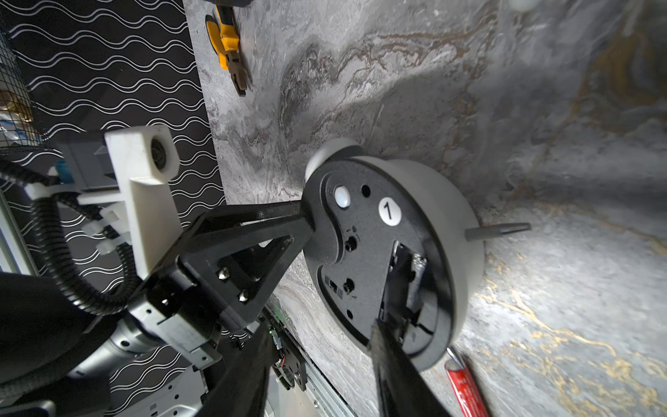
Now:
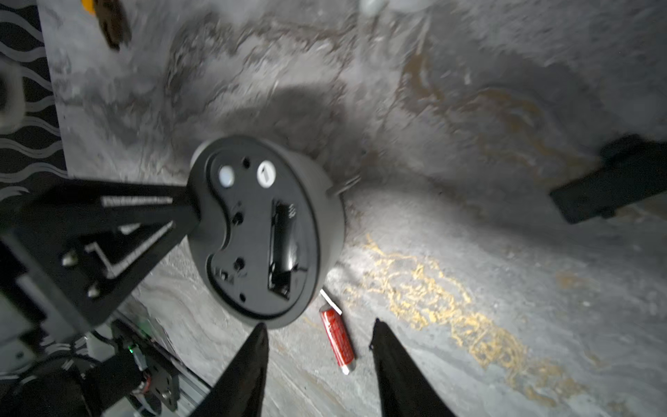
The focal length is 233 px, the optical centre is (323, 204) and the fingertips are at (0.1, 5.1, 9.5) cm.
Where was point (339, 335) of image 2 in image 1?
[473, 404]
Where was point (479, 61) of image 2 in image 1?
out of view
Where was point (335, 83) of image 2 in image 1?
[461, 99]
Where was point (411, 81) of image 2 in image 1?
[609, 82]
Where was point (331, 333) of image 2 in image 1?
[462, 398]
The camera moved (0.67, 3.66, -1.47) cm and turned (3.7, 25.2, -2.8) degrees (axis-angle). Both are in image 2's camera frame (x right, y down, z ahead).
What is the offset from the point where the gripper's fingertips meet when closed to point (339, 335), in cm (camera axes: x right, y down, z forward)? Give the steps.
Same point in image 1: (473, 404)
Lens distortion: small
Without the rotation = (473, 404) rotated by (-3.7, -25.2, 2.8) degrees = (349, 402)
Shift in y = 402 - 335 = 67 px
Pixels from centre = 402 - 204 = 198 px
Depth = (focal length · move down - pixels from centre · move ahead) / shift = (233 · 3.66 - 198 · (-1.47)) / 67 = (852.78 - (-291.06)) / 67 = 1143.84 / 67 = 17.1 cm
Right of the camera ≈ 1.1 cm
Down from the camera ≈ 9.1 cm
From the fingertips = (right, down, depth) - fingertips = (1.1, 9.1, 17.1) - (0.1, 5.1, 9.5) = (1.0, 4.0, 7.6) cm
Between the fingers? no
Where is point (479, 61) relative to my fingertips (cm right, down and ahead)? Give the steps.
Same point in image 1: out of view, so can't triangulate
Depth ≈ 11.9 cm
Right of the camera ≈ 8.0 cm
Down from the camera ≈ -6.8 cm
From the fingertips = (right, down, depth) - fingertips = (8.0, -6.8, 11.9) - (0.1, 5.1, 9.5) = (7.9, -11.9, 2.4) cm
Between the fingers? no
